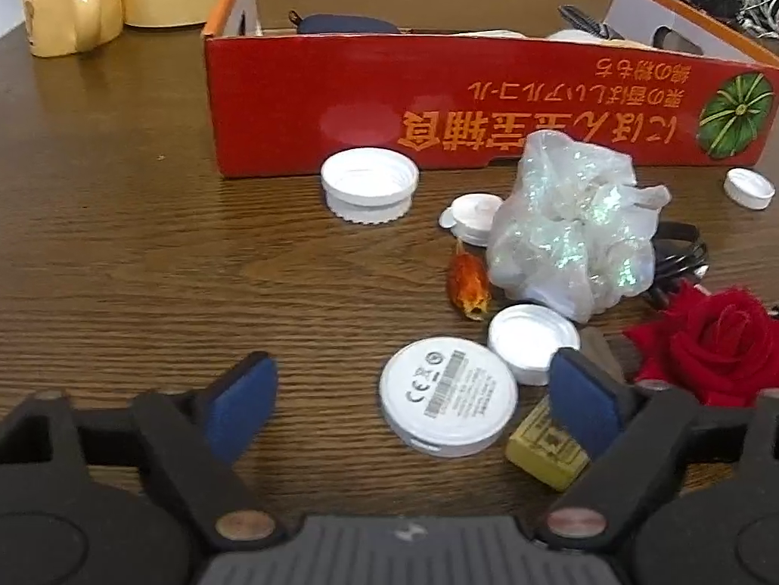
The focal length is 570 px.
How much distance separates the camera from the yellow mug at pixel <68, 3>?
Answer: The yellow mug at pixel <68, 3> sits about 14.8 in away.
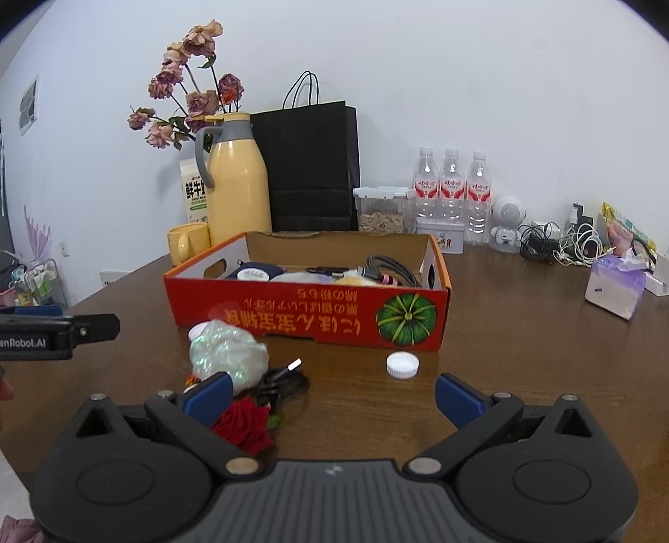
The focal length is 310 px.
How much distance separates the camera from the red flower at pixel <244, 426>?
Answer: The red flower at pixel <244, 426> sits about 7.5 in away.
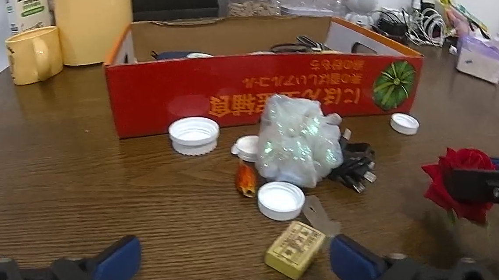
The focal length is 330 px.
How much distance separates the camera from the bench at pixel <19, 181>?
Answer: The bench at pixel <19, 181> sits about 9.2 in away.
